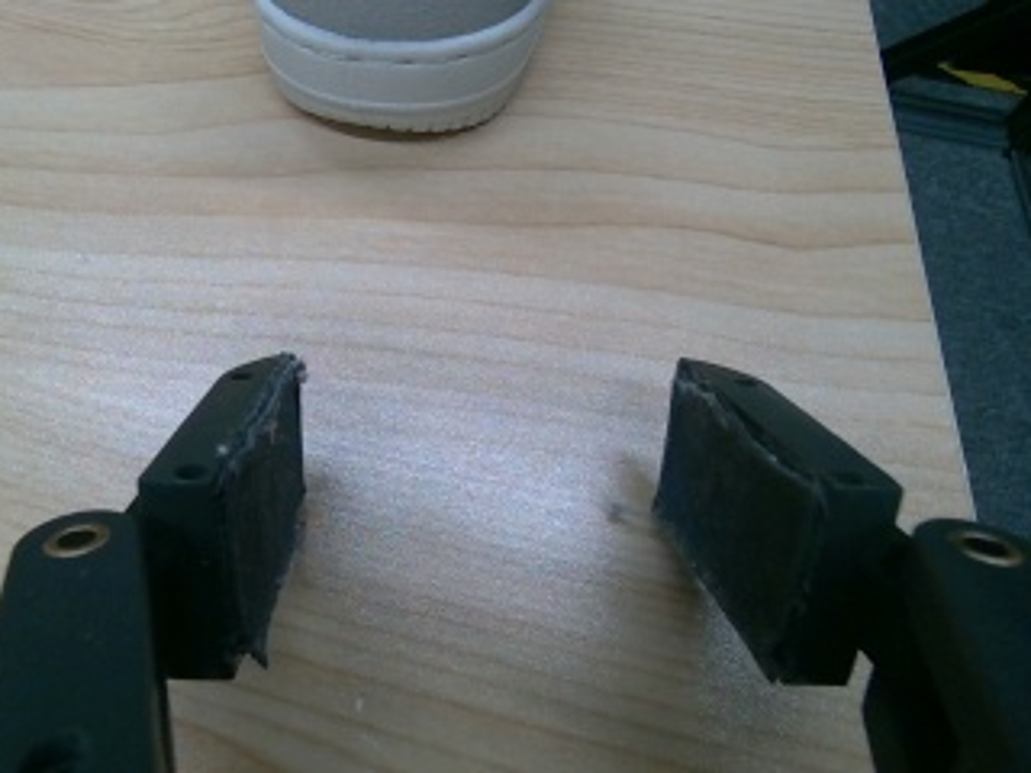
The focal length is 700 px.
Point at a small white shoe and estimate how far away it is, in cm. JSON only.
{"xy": [401, 66], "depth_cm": 13.0}
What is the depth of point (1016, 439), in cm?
82.6
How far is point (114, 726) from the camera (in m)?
0.045
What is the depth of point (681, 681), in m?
0.096
